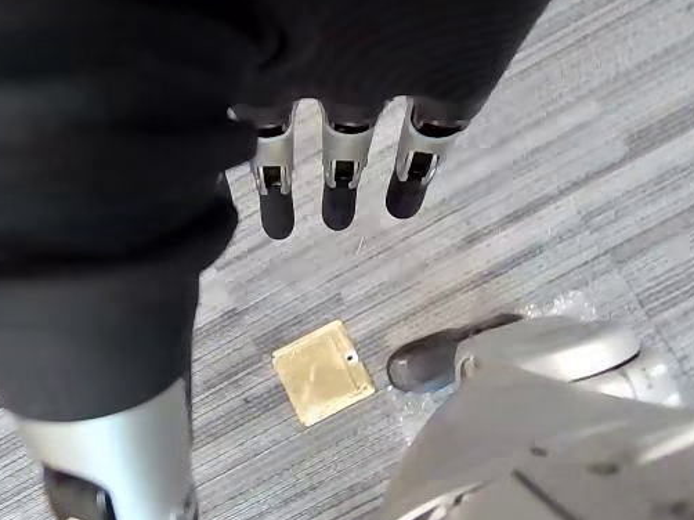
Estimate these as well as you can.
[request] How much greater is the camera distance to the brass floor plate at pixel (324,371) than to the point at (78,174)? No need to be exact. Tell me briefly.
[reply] by 21 inches
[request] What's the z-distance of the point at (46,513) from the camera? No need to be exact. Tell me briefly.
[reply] The camera is 24 inches from the point at (46,513).
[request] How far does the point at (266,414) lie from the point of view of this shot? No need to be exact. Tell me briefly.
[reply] Approximately 23 inches.
